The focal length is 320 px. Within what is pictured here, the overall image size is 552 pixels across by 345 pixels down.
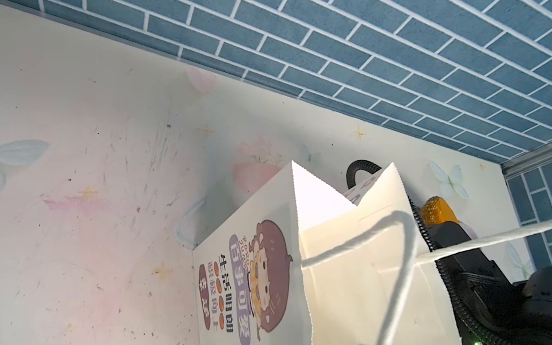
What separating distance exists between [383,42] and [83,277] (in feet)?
1.877

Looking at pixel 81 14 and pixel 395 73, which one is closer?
pixel 81 14

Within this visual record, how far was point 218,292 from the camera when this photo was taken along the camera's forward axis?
34.1 cm

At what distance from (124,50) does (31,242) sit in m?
0.311

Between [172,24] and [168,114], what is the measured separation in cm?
14.7

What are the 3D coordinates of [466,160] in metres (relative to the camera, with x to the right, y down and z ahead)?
(0.483, -0.027, 0.862)

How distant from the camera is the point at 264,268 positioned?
0.769 feet

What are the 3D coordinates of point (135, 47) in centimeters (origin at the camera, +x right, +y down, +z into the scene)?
(-24.0, -19.6, 52.6)

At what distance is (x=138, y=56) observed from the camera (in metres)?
0.523

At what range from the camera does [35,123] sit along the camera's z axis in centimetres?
41.0

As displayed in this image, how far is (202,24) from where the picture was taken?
0.533m

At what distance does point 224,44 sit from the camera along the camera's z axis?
56.7 centimetres

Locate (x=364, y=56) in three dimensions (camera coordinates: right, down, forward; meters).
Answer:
(0.160, -0.197, 0.607)

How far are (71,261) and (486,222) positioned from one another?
0.856 meters

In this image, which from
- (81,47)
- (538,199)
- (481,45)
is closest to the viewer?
(81,47)

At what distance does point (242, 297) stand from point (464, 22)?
0.544 m

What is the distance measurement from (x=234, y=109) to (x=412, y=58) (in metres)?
0.341

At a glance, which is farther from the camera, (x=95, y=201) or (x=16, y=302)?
(x=95, y=201)

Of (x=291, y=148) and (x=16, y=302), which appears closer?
(x=16, y=302)

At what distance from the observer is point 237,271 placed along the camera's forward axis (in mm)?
288

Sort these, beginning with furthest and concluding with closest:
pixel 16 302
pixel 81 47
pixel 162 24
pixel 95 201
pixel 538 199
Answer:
pixel 538 199
pixel 162 24
pixel 81 47
pixel 95 201
pixel 16 302

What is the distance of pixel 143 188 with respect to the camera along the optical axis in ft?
1.447

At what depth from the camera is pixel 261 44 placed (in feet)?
1.882
